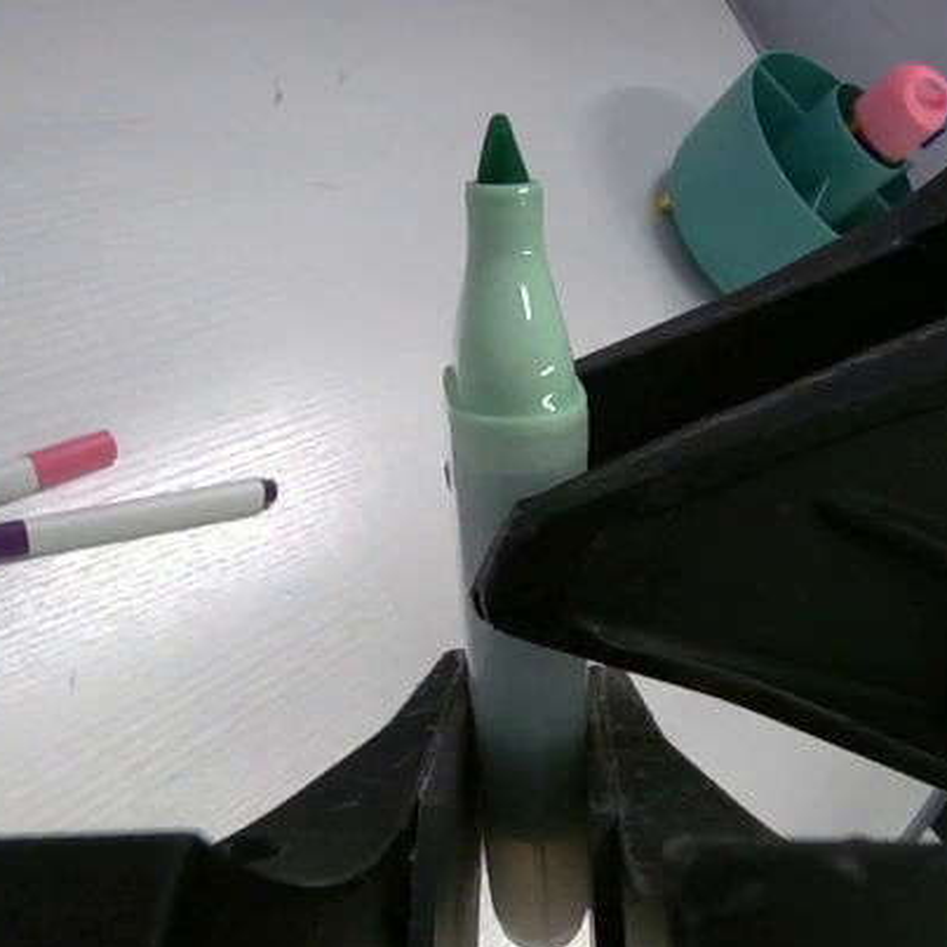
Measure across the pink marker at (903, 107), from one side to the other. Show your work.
True size ≈ 4.0 cm
Edges: (880, 82), (929, 136)
Size in pixels = √((929 - 880)² + (136 - 82)²) = 73 px
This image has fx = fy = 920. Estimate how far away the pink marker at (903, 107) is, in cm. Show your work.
Distance from the camera = focal length × true size / size in pixels = 920 × 4.0 / 73 = 50.4 cm
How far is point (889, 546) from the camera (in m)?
0.098
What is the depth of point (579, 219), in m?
0.545
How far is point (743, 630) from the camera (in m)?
0.101
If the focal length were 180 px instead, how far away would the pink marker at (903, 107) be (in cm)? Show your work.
Distance from the camera = focal length × true size / size in pixels = 180 × 4.0 / 73 = 9.9 cm
